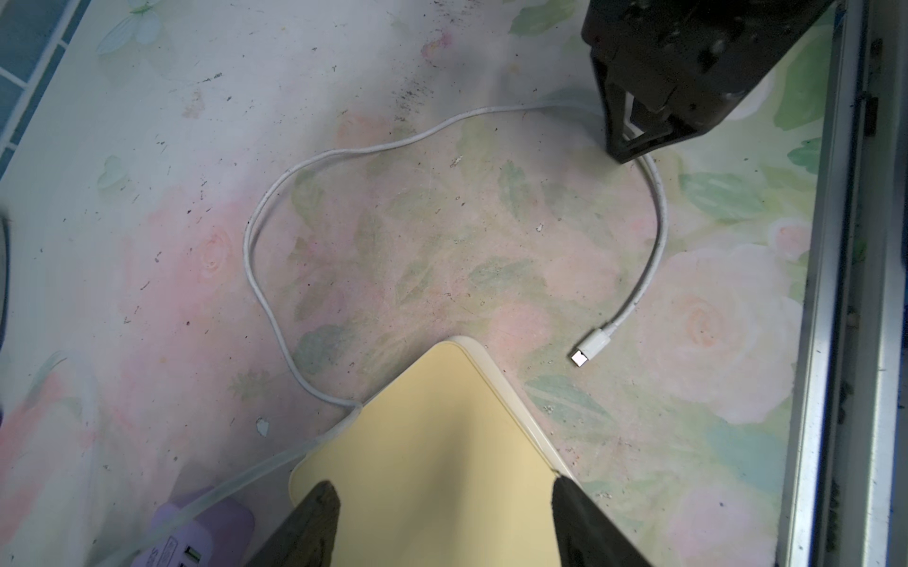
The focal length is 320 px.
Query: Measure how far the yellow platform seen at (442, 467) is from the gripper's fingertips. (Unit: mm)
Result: 73
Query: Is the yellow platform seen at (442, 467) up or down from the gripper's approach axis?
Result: down
